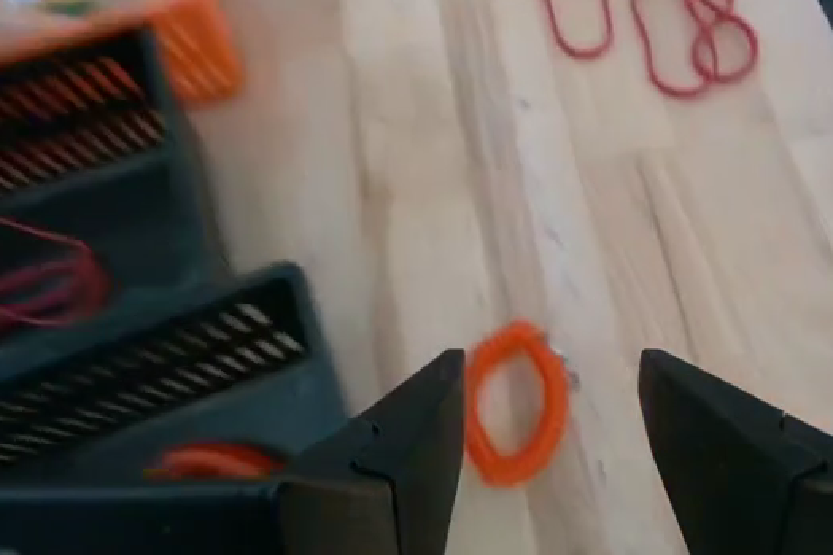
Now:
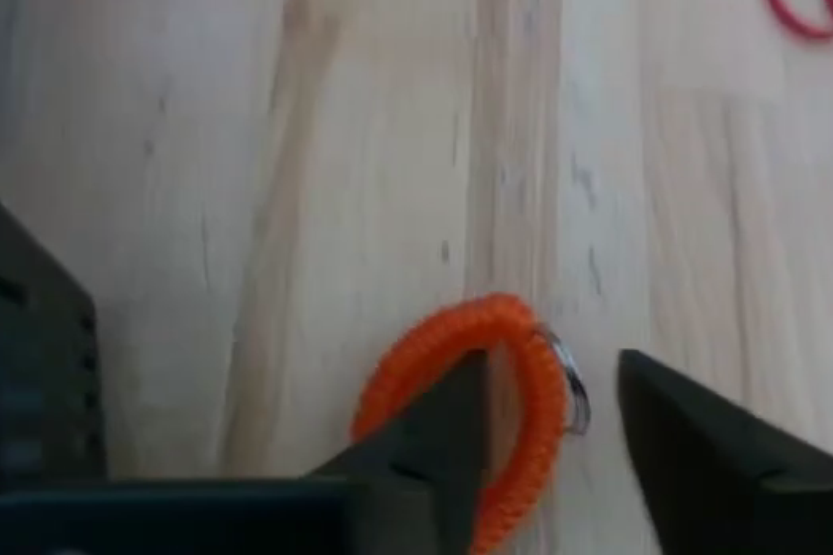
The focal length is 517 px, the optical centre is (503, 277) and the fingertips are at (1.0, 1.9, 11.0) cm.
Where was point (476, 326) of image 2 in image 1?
[506, 342]
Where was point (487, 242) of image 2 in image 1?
[502, 288]
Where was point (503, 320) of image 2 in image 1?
[520, 334]
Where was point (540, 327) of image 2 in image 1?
[543, 334]
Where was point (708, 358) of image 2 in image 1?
[660, 330]
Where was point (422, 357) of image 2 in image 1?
[477, 362]
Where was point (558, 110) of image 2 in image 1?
[527, 194]
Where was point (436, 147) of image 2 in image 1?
[460, 238]
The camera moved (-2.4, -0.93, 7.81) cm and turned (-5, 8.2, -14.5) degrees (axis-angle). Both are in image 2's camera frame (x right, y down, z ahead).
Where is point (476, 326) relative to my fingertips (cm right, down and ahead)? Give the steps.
Same point in image 1: (506, 342)
Lens distortion: small
Corrected for the turn = (506, 342) rotated by (5, -8.2, 14.5) degrees = (422, 287)
Shift in x = 422 - 476 = -54 px
Pixels from centre = 422 - 503 = -81 px
Depth = (focal length * move right - pixels from centre * move ahead) / shift = (517 * (-2.4) - (-81) * 7.81) / (-54) = (-1240.8 - (-632.61)) / (-54) = -608.19 / (-54) = 11.3 cm
Right of the camera = (x - centre x) * depth / focal length = (476 - 503) * 11.3 / 517 = -0.6 cm
Down from the camera = (y - centre y) * depth / focal length = (326 - 277) * 11.3 / 517 = 1.1 cm
From the fingertips = (right, down, depth) - fingertips = (-0.6, 1.1, 11.3) - (1.0, 1.9, 11.0) = (-1.6, -0.8, 0.3) cm
Between the fingers? maybe
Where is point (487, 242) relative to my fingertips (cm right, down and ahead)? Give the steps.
Same point in image 1: (502, 288)
Lens distortion: small
Corrected for the turn = (502, 288) rotated by (5, -8.2, 14.5) degrees = (431, 233)
Shift in x = 431 - 487 = -56 px
Pixels from centre = 431 - 503 = -72 px
Depth = (focal length * move right - pixels from centre * move ahead) / shift = (517 * (-2.4) - (-72) * 7.81) / (-56) = (-1240.8 - (-562.32)) / (-56) = -678.48 / (-56) = 12.1 cm
Right of the camera = (x - centre x) * depth / focal length = (487 - 503) * 12.1 / 517 = -0.4 cm
Down from the camera = (y - centre y) * depth / focal length = (242 - 277) * 12.1 / 517 = -0.8 cm
From the fingertips = (right, down, depth) - fingertips = (-0.4, -0.8, 12.1) - (1.0, 1.9, 11.0) = (-1.4, -2.7, 1.1) cm
Between the fingers? no
